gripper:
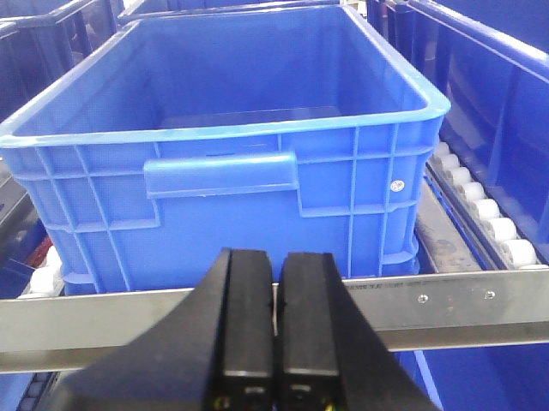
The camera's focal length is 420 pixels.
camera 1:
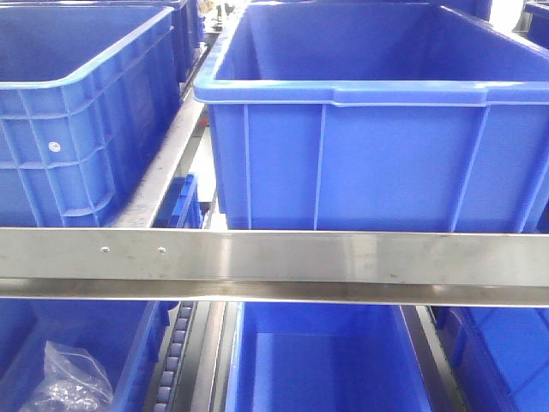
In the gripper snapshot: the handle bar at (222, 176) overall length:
103 millimetres
